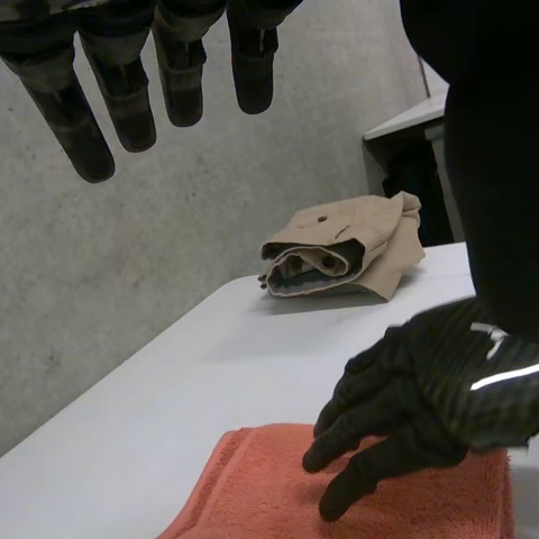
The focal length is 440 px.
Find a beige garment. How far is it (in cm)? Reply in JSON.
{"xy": [359, 241], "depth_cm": 57.6}
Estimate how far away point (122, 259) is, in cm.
80.1
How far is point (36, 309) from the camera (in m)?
0.670
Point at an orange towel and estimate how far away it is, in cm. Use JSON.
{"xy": [255, 493], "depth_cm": 32.3}
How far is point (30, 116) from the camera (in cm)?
69.5
